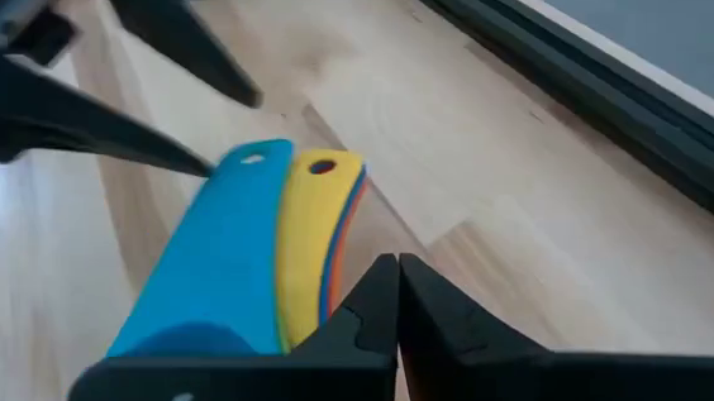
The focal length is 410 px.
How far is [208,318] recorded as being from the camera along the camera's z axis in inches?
4.24

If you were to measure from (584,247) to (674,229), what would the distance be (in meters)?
0.033

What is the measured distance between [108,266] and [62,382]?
58mm

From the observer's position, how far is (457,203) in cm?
18.4

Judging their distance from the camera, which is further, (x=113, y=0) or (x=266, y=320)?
(x=113, y=0)

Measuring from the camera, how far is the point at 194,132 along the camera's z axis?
0.821 ft

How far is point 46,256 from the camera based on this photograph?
23.1 centimetres

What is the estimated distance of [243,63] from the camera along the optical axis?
0.271 metres

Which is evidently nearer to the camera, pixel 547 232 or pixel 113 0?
pixel 113 0

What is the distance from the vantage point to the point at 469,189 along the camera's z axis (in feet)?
0.611

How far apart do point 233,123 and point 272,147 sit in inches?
4.07

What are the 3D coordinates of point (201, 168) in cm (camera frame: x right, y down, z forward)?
(-5.4, -1.1, 14.4)

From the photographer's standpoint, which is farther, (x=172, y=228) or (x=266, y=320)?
(x=172, y=228)

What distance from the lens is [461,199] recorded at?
18.5 centimetres

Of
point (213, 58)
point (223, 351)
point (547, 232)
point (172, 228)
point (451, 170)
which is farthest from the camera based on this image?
point (172, 228)

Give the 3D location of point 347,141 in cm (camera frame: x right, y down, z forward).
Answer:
(-0.5, -3.1, 21.7)

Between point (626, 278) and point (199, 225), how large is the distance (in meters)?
0.154

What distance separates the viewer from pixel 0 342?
0.688 ft

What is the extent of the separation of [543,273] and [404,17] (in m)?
0.175

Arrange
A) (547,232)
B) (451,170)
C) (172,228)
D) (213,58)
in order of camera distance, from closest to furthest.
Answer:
(213,58), (547,232), (451,170), (172,228)

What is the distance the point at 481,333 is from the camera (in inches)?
2.53

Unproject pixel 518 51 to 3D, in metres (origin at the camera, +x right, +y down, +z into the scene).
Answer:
(0.080, -0.074, 0.203)

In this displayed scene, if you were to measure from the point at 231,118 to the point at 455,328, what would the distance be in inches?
8.49
